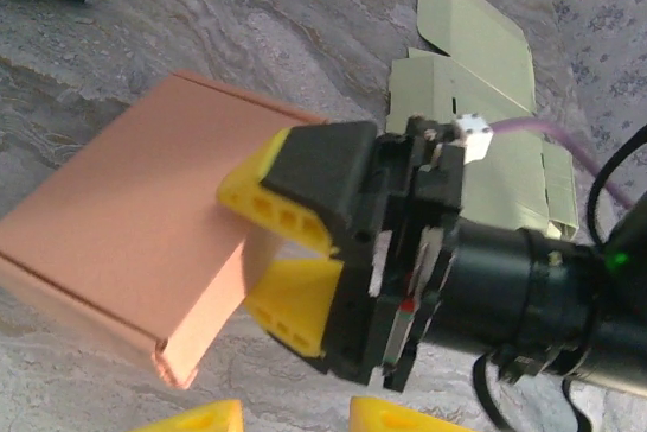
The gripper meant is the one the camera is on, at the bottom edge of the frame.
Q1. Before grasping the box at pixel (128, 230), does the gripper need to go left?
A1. yes

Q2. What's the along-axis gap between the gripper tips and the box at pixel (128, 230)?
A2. 11.6 cm

